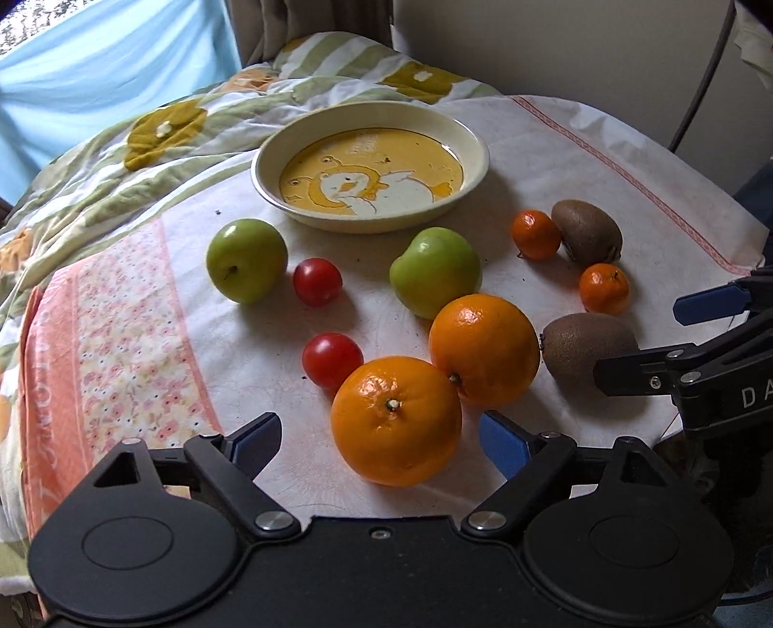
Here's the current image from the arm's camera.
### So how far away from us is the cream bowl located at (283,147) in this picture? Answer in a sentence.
Looking through the camera, the cream bowl located at (283,147) is about 11.8 in away.

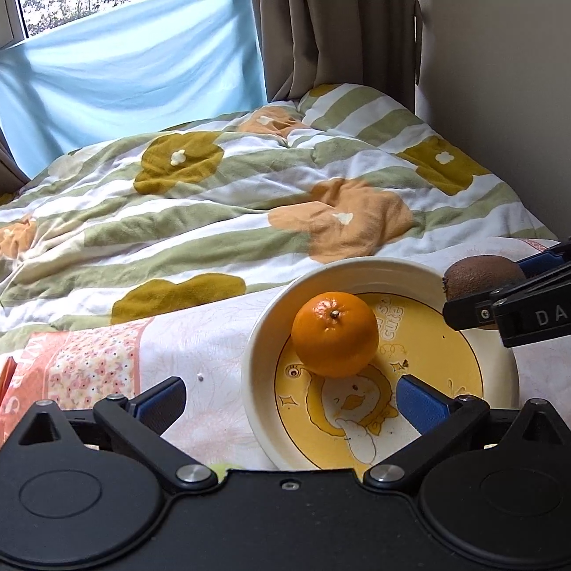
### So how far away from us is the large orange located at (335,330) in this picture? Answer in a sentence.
Looking through the camera, the large orange located at (335,330) is about 8.1 in away.

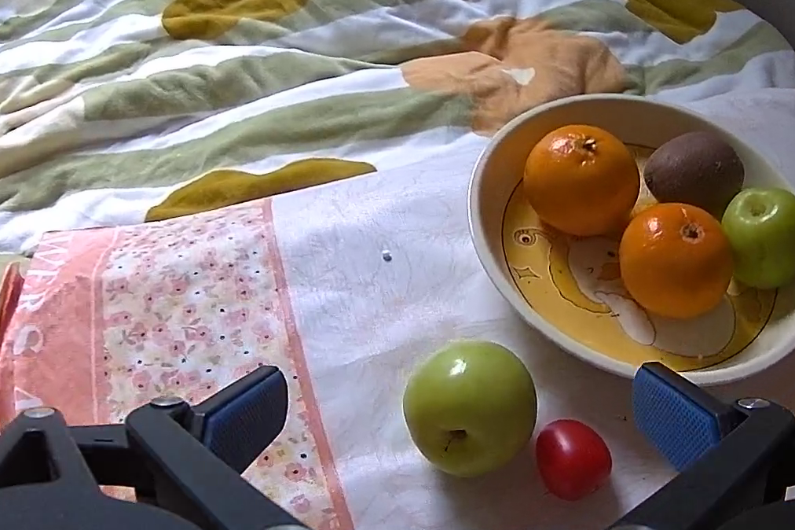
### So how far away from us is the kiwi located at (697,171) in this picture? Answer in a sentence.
Looking through the camera, the kiwi located at (697,171) is about 12.0 in away.

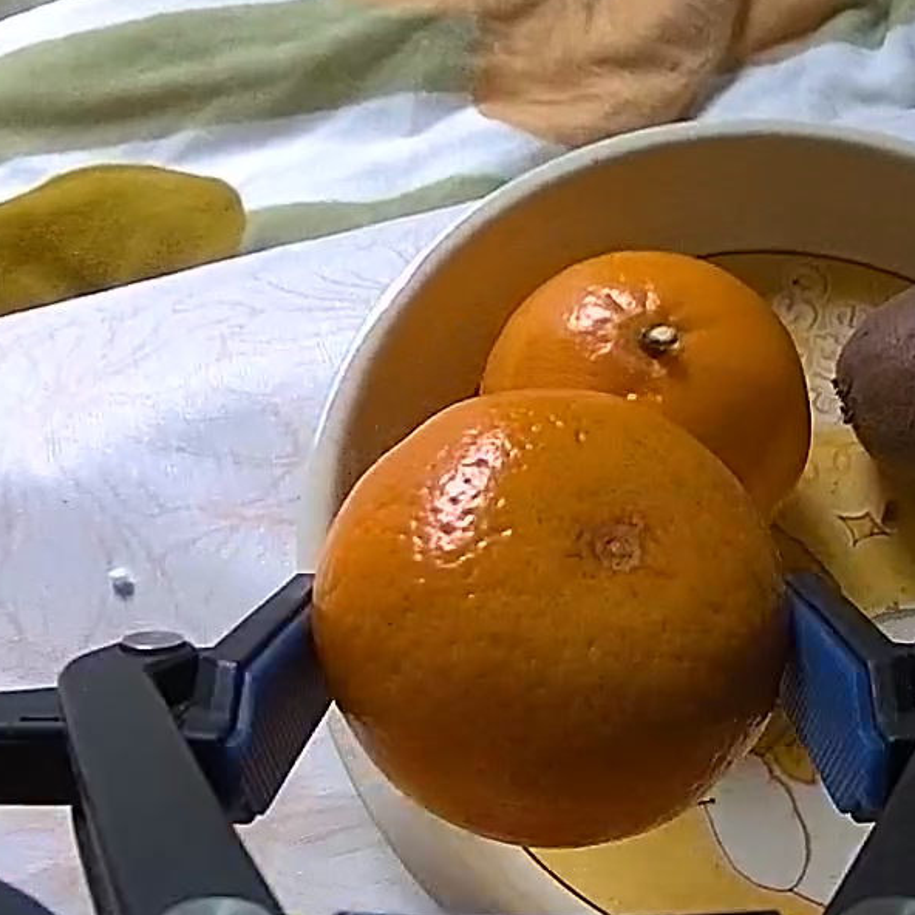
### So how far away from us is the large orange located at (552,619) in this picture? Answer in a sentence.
Looking through the camera, the large orange located at (552,619) is about 4.5 in away.

